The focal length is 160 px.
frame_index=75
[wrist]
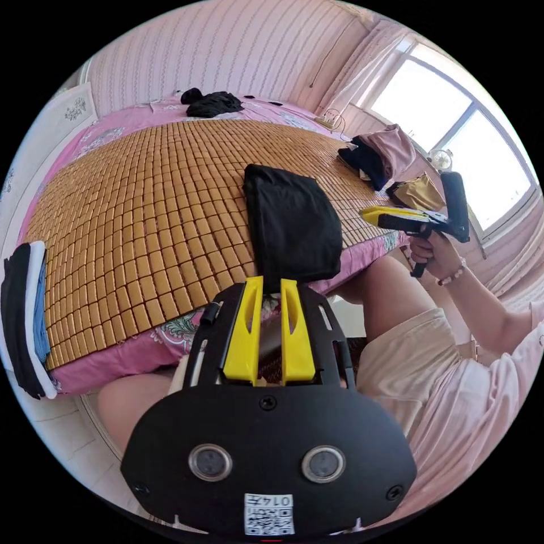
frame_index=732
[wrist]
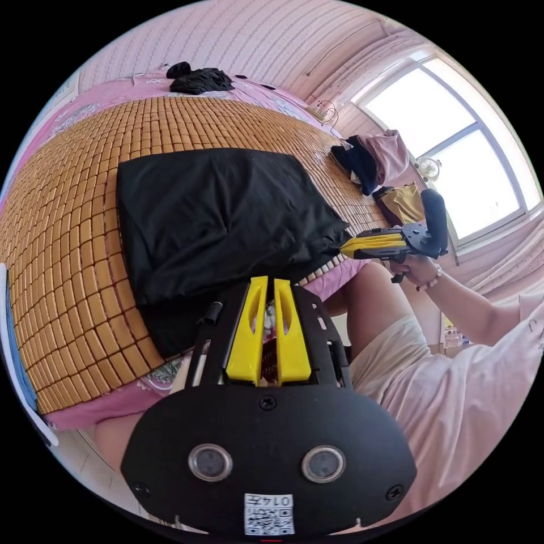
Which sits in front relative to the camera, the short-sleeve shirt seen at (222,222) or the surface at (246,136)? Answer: The short-sleeve shirt seen at (222,222).
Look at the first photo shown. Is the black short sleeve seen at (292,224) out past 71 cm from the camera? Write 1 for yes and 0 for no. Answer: 0
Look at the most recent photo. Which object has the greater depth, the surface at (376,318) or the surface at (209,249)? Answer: The surface at (376,318).
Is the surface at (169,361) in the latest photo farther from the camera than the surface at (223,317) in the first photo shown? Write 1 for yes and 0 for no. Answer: 1
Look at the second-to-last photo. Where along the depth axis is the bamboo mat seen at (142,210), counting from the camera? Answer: 22.1 cm.
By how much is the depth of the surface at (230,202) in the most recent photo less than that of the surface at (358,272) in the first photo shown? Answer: 18.4 cm.
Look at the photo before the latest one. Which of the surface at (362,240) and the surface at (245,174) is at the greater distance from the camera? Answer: The surface at (362,240).
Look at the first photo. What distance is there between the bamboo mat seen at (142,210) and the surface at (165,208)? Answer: 4.7 cm.
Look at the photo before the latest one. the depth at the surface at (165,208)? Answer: 23.9 cm.
